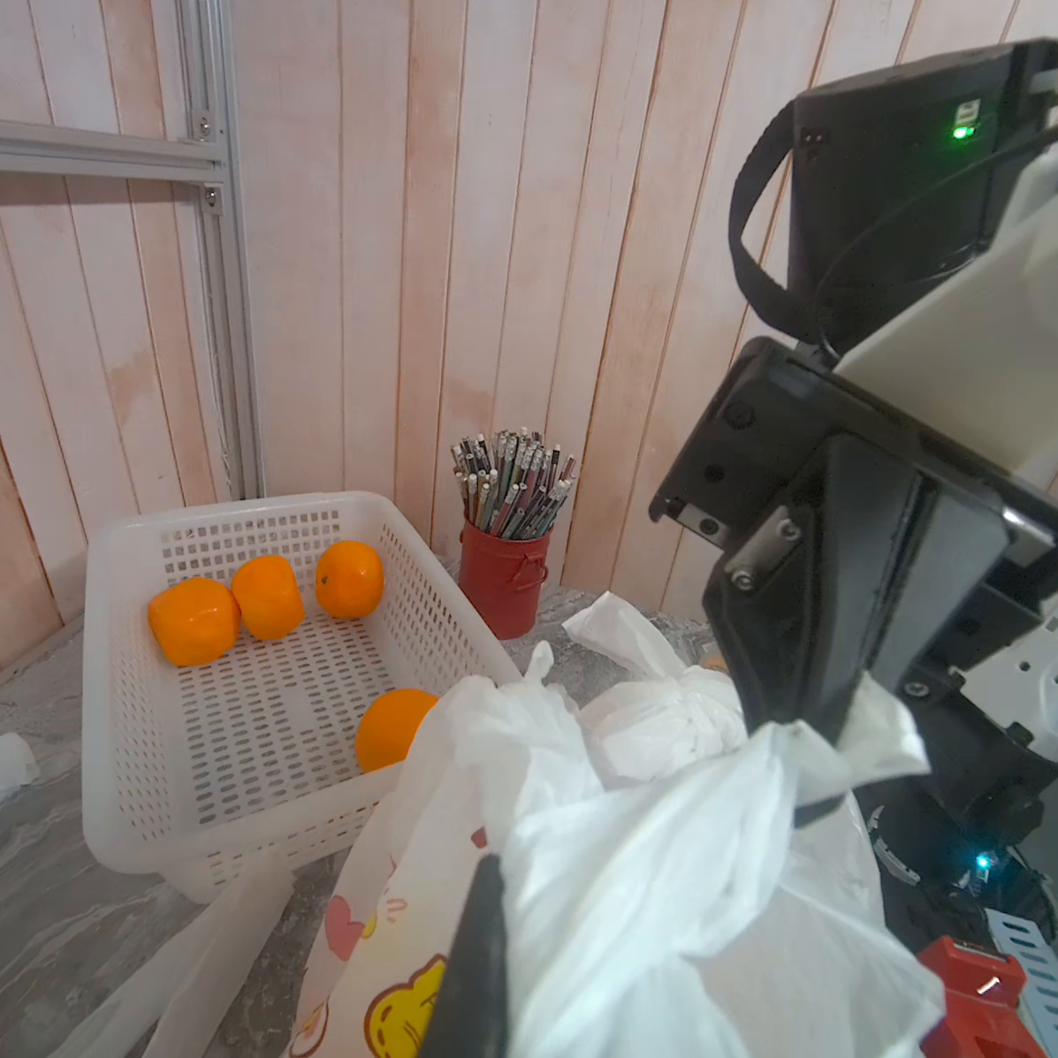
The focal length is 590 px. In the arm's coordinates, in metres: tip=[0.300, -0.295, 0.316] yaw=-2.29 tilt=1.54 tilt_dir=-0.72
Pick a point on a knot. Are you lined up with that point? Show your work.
Knot: at (665, 730)
Spot straight below the gripper: (520, 878)
Offset right in the image ≈ 0.089 m
Offset up in the image ≈ 0.173 m
Image right, in the arm's axes = (cos(yaw), sin(yaw)) = (cos(-2.29), sin(-2.29)) = (-0.659, -0.752)
Image up, in the arm's axes = (-sin(yaw), cos(yaw)) = (0.752, -0.659)
Move = offset right * image right + offset up * image up = 0.089 * (-0.659, -0.752) + 0.173 * (0.752, -0.659) = (0.071, -0.181) m
Target = tip + move = (0.300, -0.295) + (0.071, -0.181) = (0.371, -0.476) m
Length of the move = sqrt(0.071^2 + (-0.181)^2) = 0.194 m
Lined up (within 0.02 m)? 0.194 >= 0.02, so no
